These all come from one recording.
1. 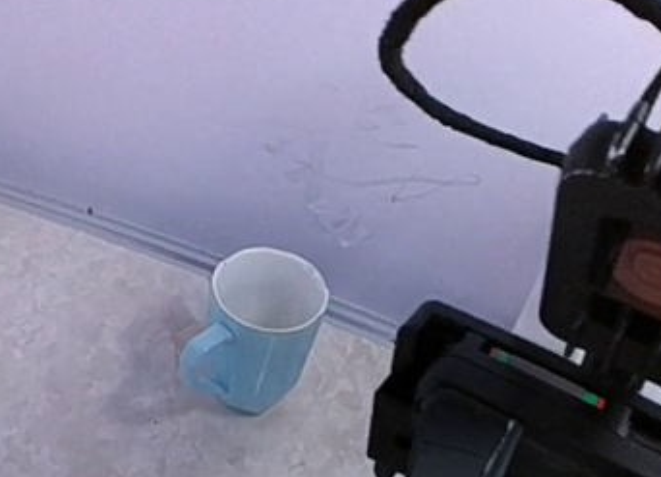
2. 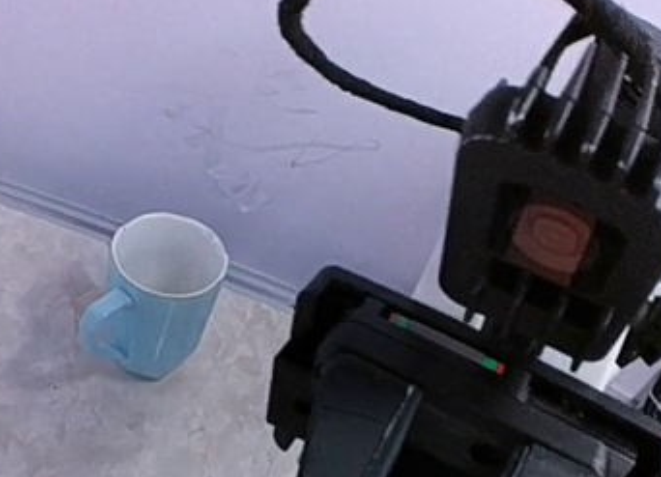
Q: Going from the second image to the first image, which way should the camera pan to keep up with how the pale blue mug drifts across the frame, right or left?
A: right
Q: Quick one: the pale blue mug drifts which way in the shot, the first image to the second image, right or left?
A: left
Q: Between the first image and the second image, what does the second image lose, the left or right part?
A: left
